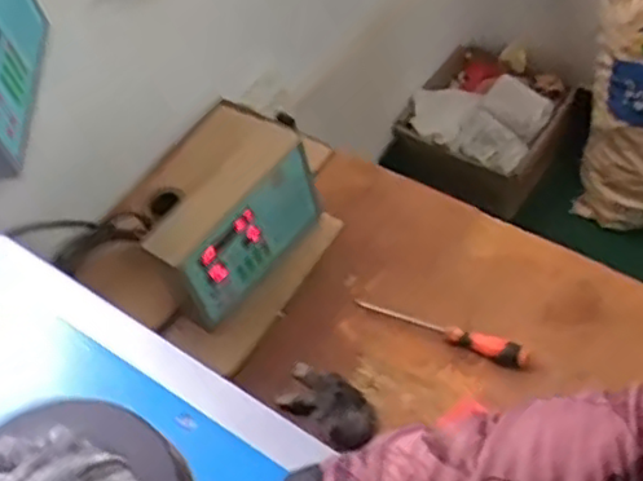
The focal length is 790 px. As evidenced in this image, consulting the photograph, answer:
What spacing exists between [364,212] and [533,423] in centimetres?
76.0

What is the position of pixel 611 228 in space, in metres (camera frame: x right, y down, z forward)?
(0.644, -0.027, 1.714)

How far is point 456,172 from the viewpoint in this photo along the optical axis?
5.616 feet

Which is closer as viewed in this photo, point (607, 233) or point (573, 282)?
point (573, 282)

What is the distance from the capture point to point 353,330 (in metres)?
0.972

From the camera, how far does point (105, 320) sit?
29.18 inches

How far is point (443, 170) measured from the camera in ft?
5.634

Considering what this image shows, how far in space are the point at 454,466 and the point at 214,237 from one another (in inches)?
24.99

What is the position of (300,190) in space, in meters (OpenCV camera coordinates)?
(-0.024, -0.061, 1.012)

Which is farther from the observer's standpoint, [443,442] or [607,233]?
[607,233]

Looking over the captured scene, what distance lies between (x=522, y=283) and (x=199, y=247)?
1.339ft

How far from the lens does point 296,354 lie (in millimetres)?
963

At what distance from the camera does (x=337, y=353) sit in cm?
96.0

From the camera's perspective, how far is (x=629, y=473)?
0.306 metres

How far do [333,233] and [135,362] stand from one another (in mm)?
414

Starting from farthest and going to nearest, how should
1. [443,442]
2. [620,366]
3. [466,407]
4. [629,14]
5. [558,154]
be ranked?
[558,154]
[629,14]
[620,366]
[466,407]
[443,442]

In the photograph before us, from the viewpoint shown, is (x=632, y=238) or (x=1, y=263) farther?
(x=632, y=238)

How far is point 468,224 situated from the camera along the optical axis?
103.6 centimetres

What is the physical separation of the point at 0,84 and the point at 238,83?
1.767 ft

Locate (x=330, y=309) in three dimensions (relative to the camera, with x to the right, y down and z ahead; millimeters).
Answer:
(13, 89, 989)

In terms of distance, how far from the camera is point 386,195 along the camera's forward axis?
107.8 cm

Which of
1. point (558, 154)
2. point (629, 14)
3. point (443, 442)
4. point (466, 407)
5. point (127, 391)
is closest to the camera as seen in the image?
point (443, 442)

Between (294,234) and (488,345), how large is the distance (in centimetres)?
29.2
